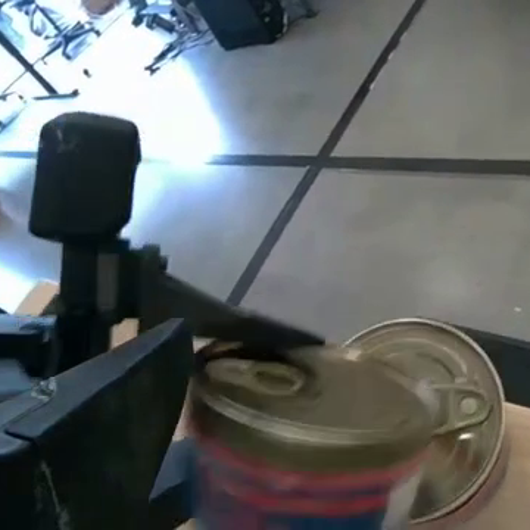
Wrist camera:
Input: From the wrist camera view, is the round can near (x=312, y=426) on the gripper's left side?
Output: yes
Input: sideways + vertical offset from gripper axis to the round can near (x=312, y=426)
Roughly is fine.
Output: 2 centimeters left, 4 centimeters down
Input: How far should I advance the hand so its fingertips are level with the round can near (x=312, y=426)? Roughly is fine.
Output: approximately 2 centimeters
